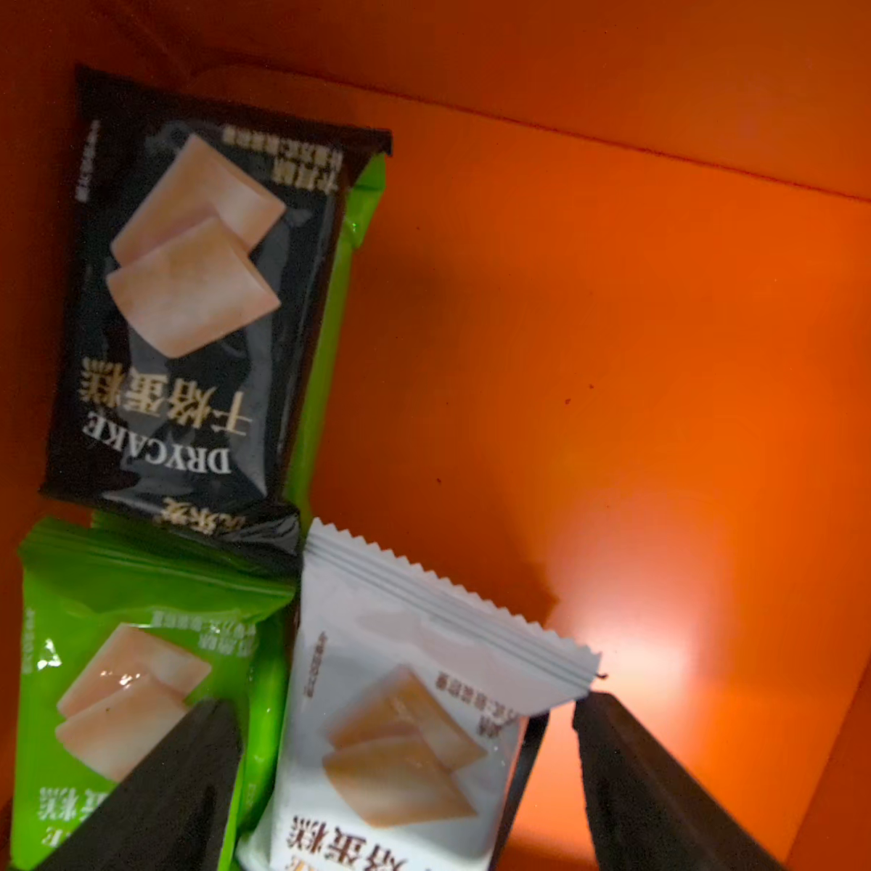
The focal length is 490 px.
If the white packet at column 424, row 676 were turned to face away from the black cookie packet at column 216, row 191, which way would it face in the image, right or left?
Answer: Right
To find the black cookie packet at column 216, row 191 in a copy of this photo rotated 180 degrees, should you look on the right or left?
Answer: Right
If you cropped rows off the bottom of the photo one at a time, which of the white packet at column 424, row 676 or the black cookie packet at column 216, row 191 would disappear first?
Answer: The white packet
